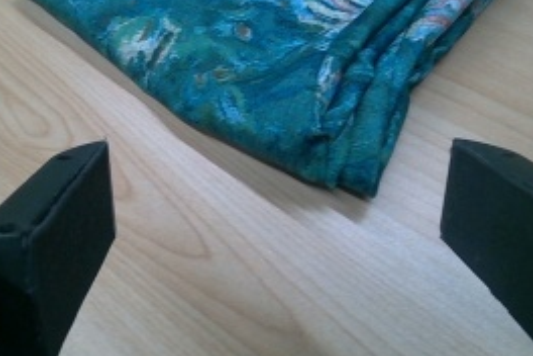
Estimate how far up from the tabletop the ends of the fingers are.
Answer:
The tips are 2.3 inches up.
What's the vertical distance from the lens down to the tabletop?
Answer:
The camera is at 6.1 inches.
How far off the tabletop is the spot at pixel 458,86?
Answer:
It's 0.0 inches up.
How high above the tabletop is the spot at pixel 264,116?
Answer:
It's 1.0 inches up.
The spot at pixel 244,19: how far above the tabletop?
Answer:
It's 0.6 inches up.
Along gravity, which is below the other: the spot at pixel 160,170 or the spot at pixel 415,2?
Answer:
It's the spot at pixel 160,170.
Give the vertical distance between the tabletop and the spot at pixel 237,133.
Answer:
It's 0.6 inches up.
